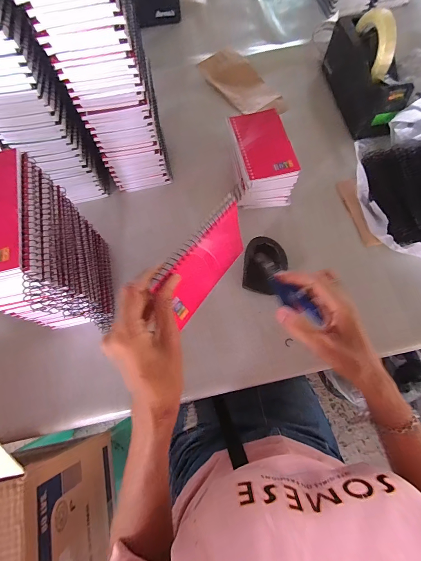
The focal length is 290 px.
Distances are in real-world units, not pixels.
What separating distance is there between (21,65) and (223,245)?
0.29 m

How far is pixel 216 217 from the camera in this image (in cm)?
29.4

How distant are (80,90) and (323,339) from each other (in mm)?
405

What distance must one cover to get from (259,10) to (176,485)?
3.093 ft

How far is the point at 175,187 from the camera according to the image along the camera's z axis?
20.33 inches

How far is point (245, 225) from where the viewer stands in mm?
484

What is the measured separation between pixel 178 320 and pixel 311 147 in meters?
0.42

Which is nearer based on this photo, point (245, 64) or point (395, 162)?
point (395, 162)

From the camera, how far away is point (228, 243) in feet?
1.10

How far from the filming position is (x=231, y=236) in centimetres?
33.5

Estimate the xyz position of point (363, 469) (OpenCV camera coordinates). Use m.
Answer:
(0.155, 0.192, 0.298)

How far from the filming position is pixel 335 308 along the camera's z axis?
0.32 m

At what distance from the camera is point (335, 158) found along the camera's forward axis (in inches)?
20.55

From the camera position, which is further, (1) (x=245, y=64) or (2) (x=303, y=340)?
(1) (x=245, y=64)

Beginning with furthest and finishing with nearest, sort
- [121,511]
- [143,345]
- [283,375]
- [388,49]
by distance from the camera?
[388,49] > [283,375] > [121,511] > [143,345]

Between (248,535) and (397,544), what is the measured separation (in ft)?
0.35

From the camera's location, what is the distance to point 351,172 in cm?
50.4

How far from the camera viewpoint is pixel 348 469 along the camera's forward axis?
300 mm

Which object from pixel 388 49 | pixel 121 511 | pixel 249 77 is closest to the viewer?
pixel 121 511

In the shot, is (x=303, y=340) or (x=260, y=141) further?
(x=260, y=141)

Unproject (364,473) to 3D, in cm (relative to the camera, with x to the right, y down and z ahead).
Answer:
(15.3, 19.1, 29.1)

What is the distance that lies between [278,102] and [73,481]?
736 millimetres

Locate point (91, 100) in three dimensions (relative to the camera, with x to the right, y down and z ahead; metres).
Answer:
(-0.149, -0.227, 0.369)
